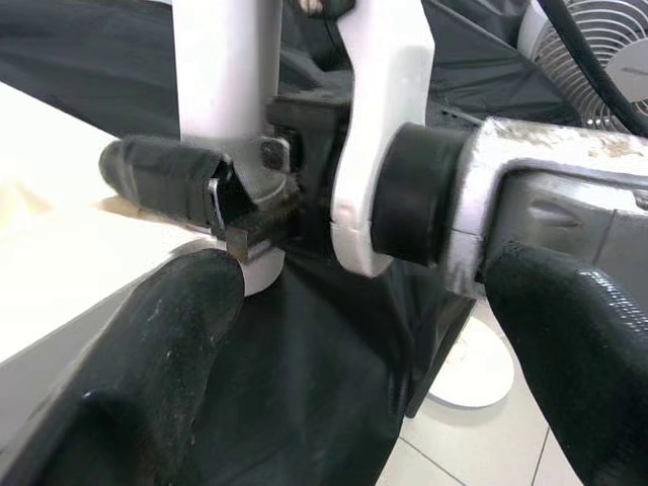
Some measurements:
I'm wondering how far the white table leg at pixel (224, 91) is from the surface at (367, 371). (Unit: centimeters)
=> Just about 11.6 centimeters.
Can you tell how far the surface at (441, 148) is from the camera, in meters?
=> Somewhere near 0.113 meters.
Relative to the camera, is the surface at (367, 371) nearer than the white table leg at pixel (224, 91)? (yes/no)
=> No.
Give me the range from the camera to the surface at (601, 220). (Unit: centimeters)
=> It's 9.3 centimeters away.
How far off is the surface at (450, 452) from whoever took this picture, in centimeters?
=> The surface at (450, 452) sits about 81.9 centimeters away.
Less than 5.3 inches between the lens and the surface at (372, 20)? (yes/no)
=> Yes.
